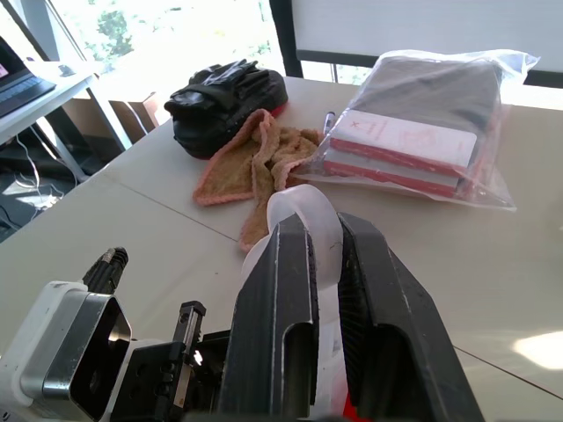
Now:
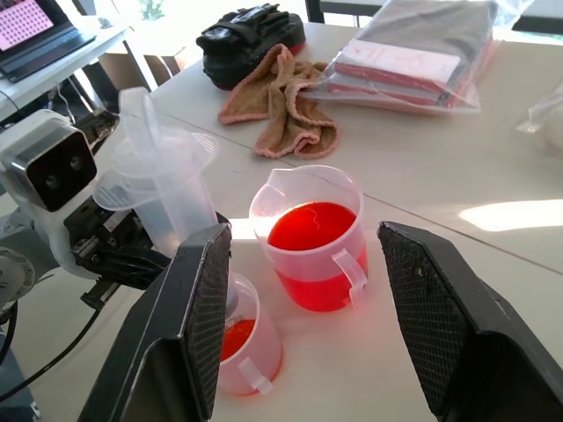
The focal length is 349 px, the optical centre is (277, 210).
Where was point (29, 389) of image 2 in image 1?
out of view
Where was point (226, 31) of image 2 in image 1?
[199, 95]
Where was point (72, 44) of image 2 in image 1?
[29, 94]
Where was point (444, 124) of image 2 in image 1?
[460, 212]
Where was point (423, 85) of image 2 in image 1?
[439, 170]
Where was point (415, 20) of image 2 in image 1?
[415, 86]
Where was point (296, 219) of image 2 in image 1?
hidden
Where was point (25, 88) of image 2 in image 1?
out of view
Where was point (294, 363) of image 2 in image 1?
out of view
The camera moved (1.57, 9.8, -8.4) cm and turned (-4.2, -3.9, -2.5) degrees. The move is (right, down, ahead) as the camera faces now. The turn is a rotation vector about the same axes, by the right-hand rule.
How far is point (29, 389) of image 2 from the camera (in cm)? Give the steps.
In image 1: out of view, so can't triangulate
Depth by eye ≈ 33.7 cm
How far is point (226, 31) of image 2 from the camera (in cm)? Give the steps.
In image 1: (199, 95)
Lens distortion: small
Corrected for the turn = (199, 95) rotated by (4.2, 3.9, 2.5) degrees = (228, 65)
Disparity in y = 65 - 31 = 34 px
Pixels from centre = 65 - 210 = -145 px
Depth = (focal length · move down - pixels from centre · move ahead) / disparity = (349 · 9.8 - (-145) · (-8.4)) / 34 = (3420.2 - 1218) / 34 = 2202.2 / 34 = 64.8 cm
